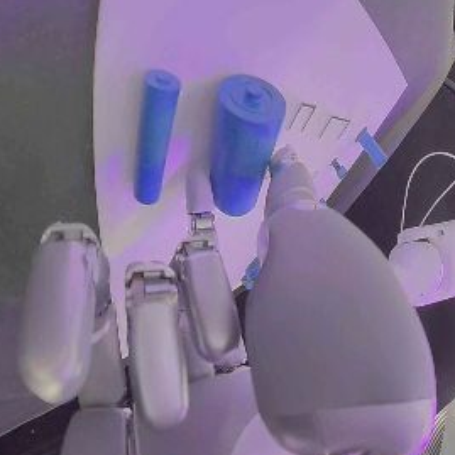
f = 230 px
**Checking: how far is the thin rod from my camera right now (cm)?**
Close to 8 centimetres.

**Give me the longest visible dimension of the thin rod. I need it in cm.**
5 centimetres.

